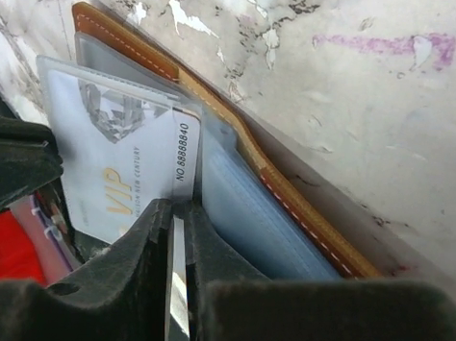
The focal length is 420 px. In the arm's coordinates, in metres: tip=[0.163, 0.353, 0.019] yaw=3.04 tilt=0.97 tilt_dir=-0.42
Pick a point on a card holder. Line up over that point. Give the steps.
Card holder: at (95, 23)
Where the gripper would land: (192, 200)
Error right in the image ≈ -0.053 m
Error up in the image ≈ 0.053 m
Image right, in the arm's axes = (cos(yaw), sin(yaw)) = (cos(3.04), sin(3.04)) = (-0.995, 0.101)
Image up, in the arm's axes = (-sin(yaw), cos(yaw)) = (-0.101, -0.995)
Move = error right · image right + error up · image up = -0.053 · (-0.995, 0.101) + 0.053 · (-0.101, -0.995) = (0.047, -0.058) m
New position = tip + move = (0.163, 0.353) + (0.047, -0.058) = (0.210, 0.295) m
Distance to move = √(0.047² + (-0.058)²) = 0.075 m
Lined up before moving (within 0.02 m)? 0.075 ≥ 0.02, so no
